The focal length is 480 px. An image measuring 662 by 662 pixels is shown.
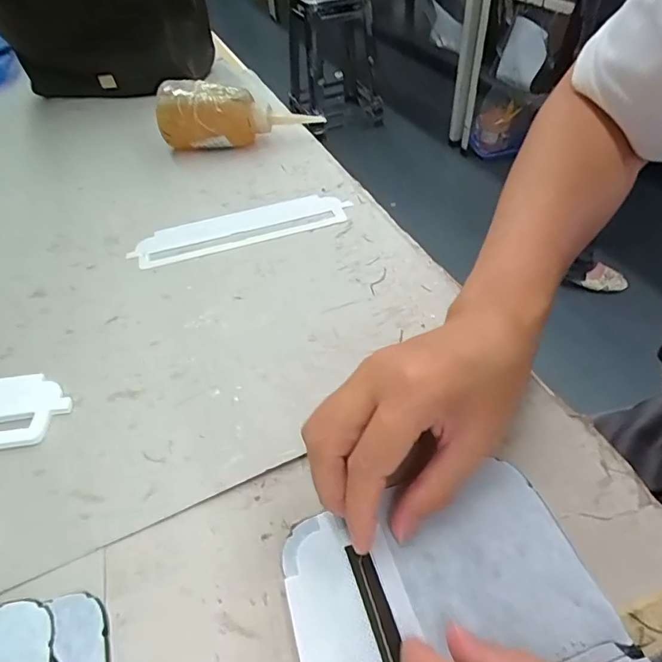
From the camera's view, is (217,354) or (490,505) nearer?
(490,505)

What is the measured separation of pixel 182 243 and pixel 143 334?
10.3 centimetres

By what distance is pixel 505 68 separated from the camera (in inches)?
60.16

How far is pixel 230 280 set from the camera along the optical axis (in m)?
0.37

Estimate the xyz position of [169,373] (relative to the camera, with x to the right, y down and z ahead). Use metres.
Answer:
(-0.105, 0.028, 0.311)

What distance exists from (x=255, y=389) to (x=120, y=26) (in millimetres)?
581

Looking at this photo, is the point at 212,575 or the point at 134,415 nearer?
the point at 212,575

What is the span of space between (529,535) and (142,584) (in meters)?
0.18

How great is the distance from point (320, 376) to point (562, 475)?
14.5 centimetres

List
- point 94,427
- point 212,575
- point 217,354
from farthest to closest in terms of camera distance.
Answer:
point 217,354 → point 94,427 → point 212,575

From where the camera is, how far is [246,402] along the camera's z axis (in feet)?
0.95

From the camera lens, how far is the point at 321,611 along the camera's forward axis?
210 millimetres

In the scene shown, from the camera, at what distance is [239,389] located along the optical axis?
0.30 metres

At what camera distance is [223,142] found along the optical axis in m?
0.51

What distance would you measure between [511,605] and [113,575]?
0.18 meters

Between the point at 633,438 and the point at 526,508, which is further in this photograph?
the point at 633,438

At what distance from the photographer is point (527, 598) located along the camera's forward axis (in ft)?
0.68

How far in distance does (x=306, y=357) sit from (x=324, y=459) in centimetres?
10.6

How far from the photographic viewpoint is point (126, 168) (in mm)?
521

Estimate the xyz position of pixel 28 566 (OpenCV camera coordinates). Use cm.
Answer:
(-15.0, 11.7, 23.7)

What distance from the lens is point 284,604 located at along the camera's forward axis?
0.22 metres

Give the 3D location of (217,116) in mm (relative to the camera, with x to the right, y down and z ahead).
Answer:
(-115, -218, 486)

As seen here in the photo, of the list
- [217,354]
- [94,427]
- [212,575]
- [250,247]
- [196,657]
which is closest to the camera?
[196,657]
